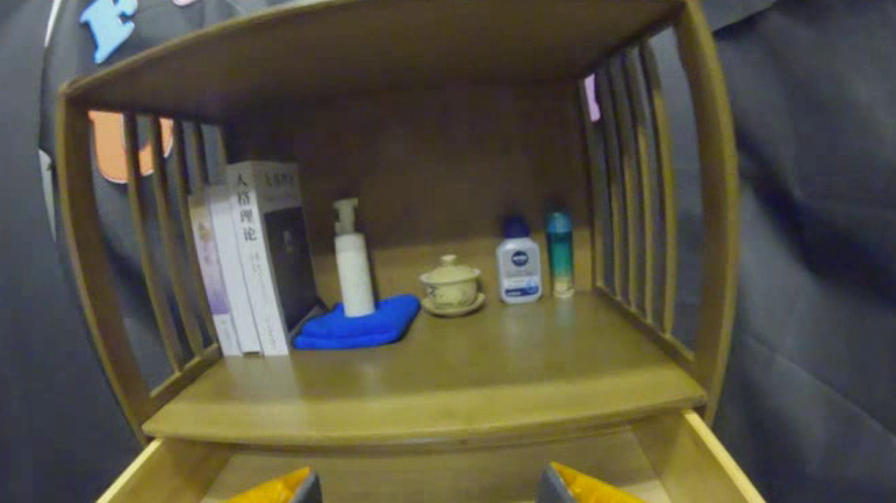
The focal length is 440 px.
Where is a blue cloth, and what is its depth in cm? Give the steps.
Location: (336, 332)
Edge pixels: (298, 334), (414, 315)
Apparent size = √((414 - 298)² + (334 - 315)²) = 118 px
Physical size ≈ 15.3 cm
Distance from the camera = focal length · physical size / apparent size = 440 · 15.3 / 118 = 57.1 cm
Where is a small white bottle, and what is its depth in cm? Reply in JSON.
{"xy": [517, 250], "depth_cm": 58.6}
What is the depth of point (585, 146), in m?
0.556
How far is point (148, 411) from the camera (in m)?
0.356
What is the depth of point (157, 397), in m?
0.377
